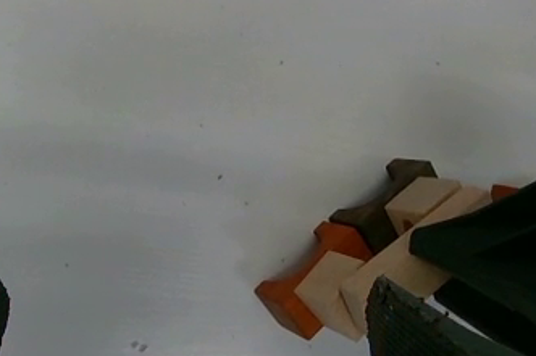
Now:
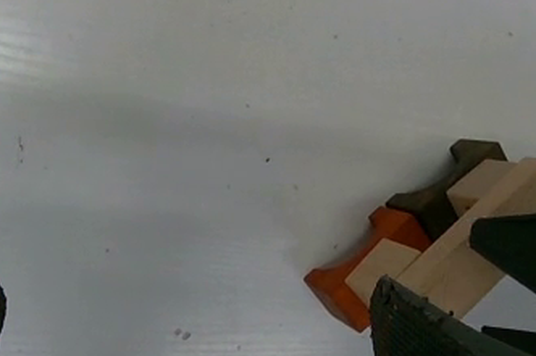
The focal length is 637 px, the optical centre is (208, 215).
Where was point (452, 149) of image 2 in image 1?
[388, 167]
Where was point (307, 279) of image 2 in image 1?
[257, 291]
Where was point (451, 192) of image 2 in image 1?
[389, 207]
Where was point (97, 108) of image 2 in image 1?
[58, 126]
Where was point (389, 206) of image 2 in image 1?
[333, 221]
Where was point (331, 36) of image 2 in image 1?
[278, 62]
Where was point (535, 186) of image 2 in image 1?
[464, 200]
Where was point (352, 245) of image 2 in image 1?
[298, 259]
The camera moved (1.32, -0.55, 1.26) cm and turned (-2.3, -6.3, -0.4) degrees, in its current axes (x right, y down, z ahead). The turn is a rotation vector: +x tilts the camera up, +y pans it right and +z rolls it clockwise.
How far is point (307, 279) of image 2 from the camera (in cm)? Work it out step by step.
In image 1: (257, 291)
Lens distortion: small
Without the rotation = (257, 291) rotated by (2.3, 6.3, 0.4) degrees = (328, 267)
Shift in x = 328 − 307 = 21 px
Pixels from centre = 328 − 208 = 120 px
Depth = (focal length × move right − pixels from centre × move ahead) / shift = (637 × 1.32 − 120 × 1.26) / 21 = (840.84 − 151.2) / 21 = 689.64 / 21 = 32.8 cm
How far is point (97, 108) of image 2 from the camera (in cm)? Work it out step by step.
In image 1: (58, 126)
Lens distortion: small
Without the rotation = (58, 126) rotated by (2.3, 6.3, 0.4) degrees = (130, 101)
Shift in x = 130 − 97 = 33 px
Pixels from centre = 130 − 208 = -78 px
Depth = (focal length × move right − pixels from centre × move ahead) / shift = (637 × 1.32 − (-78) × 1.26) / 33 = (840.84 − (-98.28)) / 33 = 939.12 / 33 = 28.5 cm
